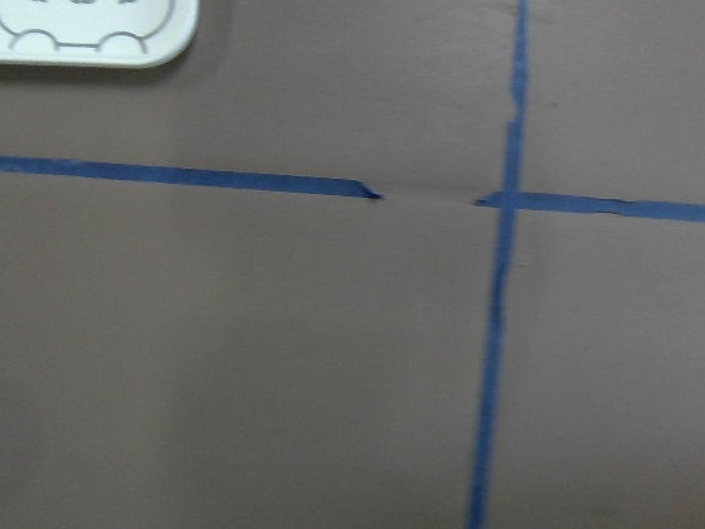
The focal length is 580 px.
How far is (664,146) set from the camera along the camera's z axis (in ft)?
1.081

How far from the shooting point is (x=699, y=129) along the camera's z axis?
12.93 inches

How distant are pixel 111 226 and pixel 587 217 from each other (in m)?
0.281

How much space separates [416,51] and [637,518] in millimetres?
296

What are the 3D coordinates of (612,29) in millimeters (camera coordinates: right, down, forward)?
(152, -137, 334)

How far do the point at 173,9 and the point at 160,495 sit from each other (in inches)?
11.40

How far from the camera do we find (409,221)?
0.340 m

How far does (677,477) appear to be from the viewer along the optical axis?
0.322m

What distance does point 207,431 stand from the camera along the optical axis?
34.4 centimetres

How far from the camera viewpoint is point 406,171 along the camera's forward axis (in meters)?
0.341

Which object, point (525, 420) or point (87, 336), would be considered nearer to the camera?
point (525, 420)

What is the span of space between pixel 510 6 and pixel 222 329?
0.837ft

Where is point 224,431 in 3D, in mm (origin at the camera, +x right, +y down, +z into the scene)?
(-74, 97, 344)

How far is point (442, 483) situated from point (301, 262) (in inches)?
5.92

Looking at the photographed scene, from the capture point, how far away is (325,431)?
13.35 inches

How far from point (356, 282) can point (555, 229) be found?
11.9 centimetres

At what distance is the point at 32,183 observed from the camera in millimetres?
358

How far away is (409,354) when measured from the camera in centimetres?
33.7

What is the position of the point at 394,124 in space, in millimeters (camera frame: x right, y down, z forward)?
(25, -83, 342)
